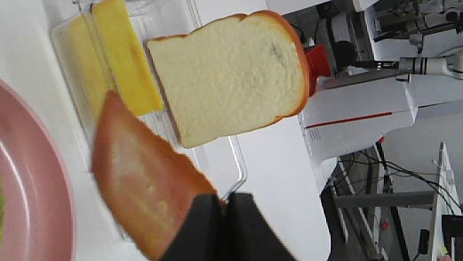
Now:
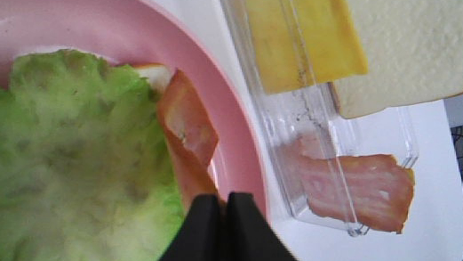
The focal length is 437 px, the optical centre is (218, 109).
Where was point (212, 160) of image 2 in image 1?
[28, 188]
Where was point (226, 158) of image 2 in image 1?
[41, 185]
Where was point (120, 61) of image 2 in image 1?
out of view
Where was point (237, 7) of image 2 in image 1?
[68, 51]
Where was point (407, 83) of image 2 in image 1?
[230, 116]
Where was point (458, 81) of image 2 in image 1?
[266, 114]
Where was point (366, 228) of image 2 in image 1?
hidden
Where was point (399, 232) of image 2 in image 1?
hidden
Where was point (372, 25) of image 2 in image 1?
[200, 67]
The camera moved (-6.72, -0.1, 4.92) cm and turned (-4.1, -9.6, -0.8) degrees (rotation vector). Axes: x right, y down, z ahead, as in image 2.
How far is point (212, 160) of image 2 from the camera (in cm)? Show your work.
In image 1: (28, 188)
Lens distortion: small
Corrected for the turn = (28, 188) rotated by (4.1, 9.6, 0.8) degrees = (110, 151)
Shift in x = 110 - 212 = -102 px
Pixels from centre = 110 - 218 = -108 px
Depth = (focal length * move right - pixels from centre * move ahead) / shift = (437 * (-6.72) - (-108) * 4.92) / (-102) = (-2936.64 - (-531.36)) / (-102) = -2405.28 / (-102) = 23.6 cm
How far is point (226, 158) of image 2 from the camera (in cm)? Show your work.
In image 1: (41, 185)
Lens distortion: small
Corrected for the turn = (41, 185) rotated by (4.1, 9.6, 0.8) degrees = (122, 148)
Shift in x = 122 - 226 = -104 px
Pixels from centre = 122 - 218 = -96 px
Depth = (focal length * move right - pixels from centre * move ahead) / shift = (437 * (-6.72) - (-96) * 4.92) / (-104) = (-2936.64 - (-472.32)) / (-104) = -2464.32 / (-104) = 23.7 cm
